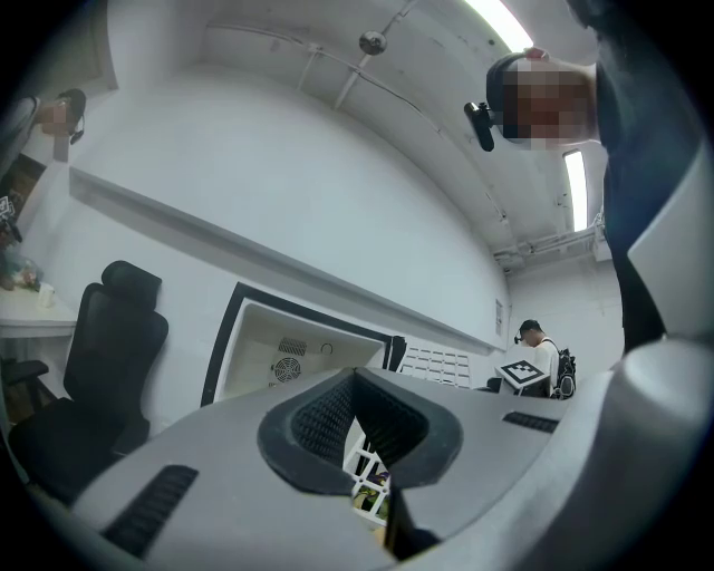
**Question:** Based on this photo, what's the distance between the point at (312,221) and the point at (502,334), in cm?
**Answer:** I'd say 287.3 centimetres.

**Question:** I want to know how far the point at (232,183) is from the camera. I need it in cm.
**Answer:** Maybe 67.0 centimetres.

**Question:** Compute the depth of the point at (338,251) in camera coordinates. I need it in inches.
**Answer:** It's roughly 35.7 inches from the lens.

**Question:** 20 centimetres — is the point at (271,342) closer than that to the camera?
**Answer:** No.

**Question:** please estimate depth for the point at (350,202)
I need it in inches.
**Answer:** Roughly 39.8 inches from the viewpoint.

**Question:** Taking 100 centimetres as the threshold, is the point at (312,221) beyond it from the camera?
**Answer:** No.

